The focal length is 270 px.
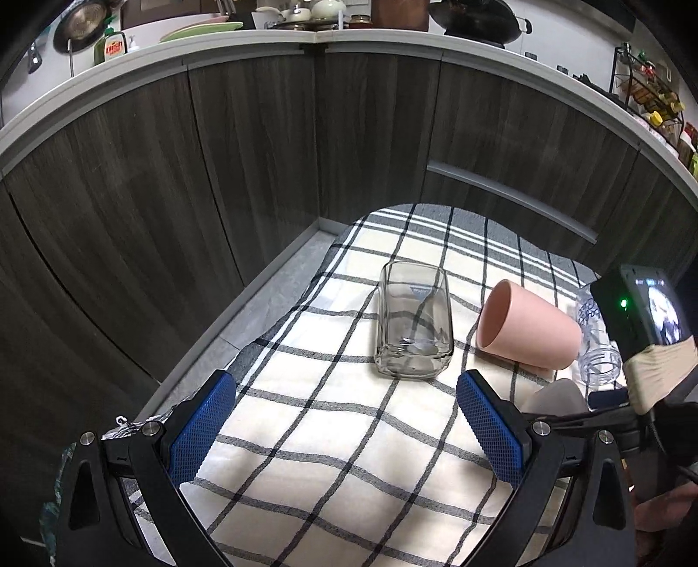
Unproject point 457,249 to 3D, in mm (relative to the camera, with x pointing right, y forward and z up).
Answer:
(157, 347, 66)

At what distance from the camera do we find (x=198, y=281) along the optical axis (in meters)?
0.610

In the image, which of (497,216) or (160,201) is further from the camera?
(497,216)

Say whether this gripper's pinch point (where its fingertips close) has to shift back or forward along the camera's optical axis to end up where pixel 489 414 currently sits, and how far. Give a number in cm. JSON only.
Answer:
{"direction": "back", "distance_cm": 5.5}

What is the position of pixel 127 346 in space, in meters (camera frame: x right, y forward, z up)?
(-0.492, 0.445, -0.113)

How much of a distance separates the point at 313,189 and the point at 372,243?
68.5 centimetres

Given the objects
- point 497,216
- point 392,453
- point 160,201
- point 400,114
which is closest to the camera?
point 392,453

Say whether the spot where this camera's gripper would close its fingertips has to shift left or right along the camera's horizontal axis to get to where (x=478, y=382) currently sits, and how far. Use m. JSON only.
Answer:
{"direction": "right", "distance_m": 0.052}

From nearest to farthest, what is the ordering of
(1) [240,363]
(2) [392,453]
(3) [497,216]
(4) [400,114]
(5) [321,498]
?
(5) [321,498], (2) [392,453], (1) [240,363], (4) [400,114], (3) [497,216]

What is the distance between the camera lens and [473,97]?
1.567 feet

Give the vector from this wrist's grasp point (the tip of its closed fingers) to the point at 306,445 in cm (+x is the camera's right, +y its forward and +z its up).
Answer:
(-3.1, 5.8, -8.4)

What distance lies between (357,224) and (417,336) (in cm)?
22.6

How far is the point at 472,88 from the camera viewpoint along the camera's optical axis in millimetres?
459

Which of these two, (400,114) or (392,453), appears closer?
(392,453)

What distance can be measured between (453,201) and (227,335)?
0.824 meters

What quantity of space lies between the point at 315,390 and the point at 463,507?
0.166 meters

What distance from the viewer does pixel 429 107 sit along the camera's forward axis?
0.559 m

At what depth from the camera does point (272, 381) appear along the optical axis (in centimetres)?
22.3

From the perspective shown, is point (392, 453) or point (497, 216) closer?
point (392, 453)

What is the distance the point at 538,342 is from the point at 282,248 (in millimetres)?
853

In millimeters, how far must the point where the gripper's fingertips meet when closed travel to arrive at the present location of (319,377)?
107

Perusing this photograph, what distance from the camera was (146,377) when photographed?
519 millimetres

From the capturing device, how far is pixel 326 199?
97.6 cm

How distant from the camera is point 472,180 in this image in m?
0.648

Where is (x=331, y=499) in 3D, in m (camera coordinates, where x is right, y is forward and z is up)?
(-0.011, 0.160, -0.153)

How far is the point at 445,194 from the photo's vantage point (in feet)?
2.373

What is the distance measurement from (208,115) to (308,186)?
49.9cm
